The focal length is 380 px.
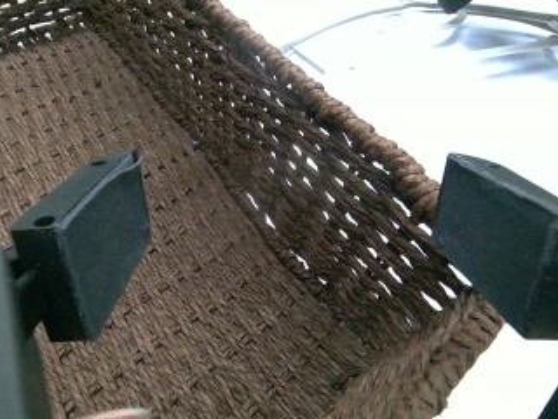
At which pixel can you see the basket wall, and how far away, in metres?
(319, 175), 0.170 metres

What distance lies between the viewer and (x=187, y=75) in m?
0.232

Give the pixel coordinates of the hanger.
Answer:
[548,23]

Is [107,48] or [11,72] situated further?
[107,48]

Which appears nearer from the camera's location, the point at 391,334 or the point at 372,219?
the point at 372,219

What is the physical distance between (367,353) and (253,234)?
95 millimetres

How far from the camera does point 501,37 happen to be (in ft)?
1.462

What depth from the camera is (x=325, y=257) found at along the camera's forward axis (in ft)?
0.655

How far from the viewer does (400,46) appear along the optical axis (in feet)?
1.312

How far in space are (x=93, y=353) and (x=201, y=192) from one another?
0.114 m

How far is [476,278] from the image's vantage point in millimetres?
88

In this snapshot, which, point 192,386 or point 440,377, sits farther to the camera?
point 192,386

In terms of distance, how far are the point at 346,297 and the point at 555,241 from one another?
141 millimetres

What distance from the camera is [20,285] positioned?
0.064m

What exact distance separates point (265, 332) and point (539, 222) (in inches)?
6.32

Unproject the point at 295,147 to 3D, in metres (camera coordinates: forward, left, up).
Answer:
(0.176, -0.008, 0.029)

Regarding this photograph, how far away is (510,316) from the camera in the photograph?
3.09 inches

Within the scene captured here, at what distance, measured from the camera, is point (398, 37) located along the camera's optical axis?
410 millimetres

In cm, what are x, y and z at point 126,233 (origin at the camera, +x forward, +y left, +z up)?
(9.0, 3.7, -0.6)
